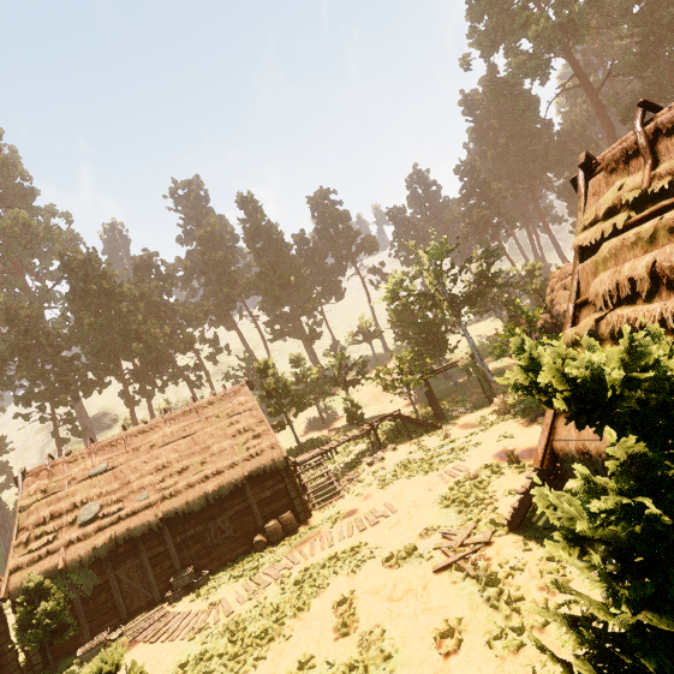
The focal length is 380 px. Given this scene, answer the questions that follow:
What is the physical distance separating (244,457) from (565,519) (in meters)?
17.7

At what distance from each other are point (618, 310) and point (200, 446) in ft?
62.7

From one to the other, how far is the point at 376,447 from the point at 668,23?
5467 centimetres

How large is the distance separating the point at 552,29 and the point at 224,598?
2536 inches

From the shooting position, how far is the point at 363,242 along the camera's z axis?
199 ft

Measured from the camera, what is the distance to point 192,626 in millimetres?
13569

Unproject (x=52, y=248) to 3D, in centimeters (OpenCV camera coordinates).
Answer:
(-4113, -1287, 5296)

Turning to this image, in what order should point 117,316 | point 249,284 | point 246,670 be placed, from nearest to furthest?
point 246,670, point 117,316, point 249,284

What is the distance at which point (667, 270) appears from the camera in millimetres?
5718

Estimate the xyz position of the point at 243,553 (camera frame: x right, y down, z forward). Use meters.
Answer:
(-4.51, 10.25, 18.44)

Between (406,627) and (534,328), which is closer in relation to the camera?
(406,627)

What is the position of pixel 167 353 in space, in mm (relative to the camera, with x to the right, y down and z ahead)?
(-24400, 2325, 54030)

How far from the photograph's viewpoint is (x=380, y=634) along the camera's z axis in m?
9.79

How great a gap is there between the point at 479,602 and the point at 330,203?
212 ft

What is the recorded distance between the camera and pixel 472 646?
27.7ft

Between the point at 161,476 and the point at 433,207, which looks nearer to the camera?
the point at 161,476

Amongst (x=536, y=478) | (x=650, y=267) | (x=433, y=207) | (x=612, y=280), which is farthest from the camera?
(x=433, y=207)

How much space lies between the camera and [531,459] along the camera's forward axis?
1547cm

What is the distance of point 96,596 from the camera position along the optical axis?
1629 centimetres

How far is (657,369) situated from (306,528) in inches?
715

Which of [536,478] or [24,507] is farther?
[24,507]

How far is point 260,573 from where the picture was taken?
15635mm

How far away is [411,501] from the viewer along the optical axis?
16.0 meters
